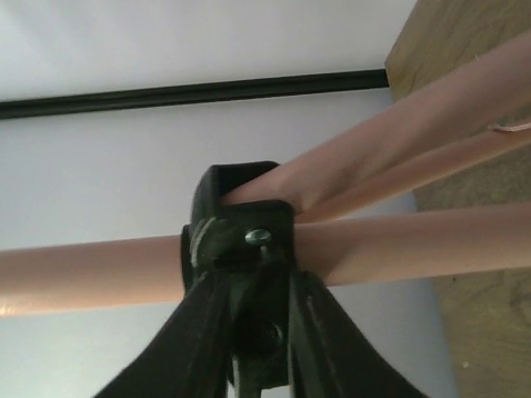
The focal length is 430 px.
If something is placed just right of the pole seen at (43, 279) in the picture, is it on the side of the pole seen at (43, 279) that faces the black collar seen at (232, 218)? Answer: yes
Seen by the camera, which item is not farther left, the pole seen at (43, 279) or the black collar seen at (232, 218)? Answer: the black collar
